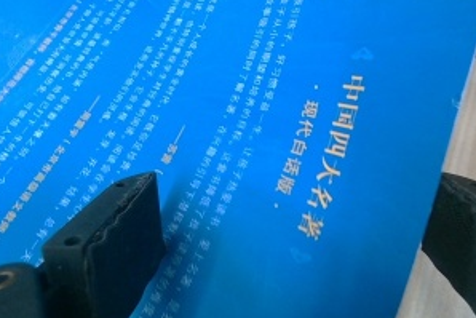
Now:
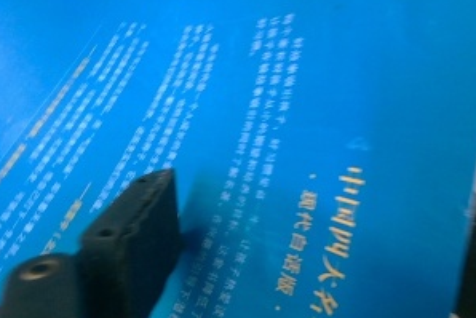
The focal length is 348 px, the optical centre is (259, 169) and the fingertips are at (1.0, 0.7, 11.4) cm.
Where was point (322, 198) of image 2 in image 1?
[324, 107]
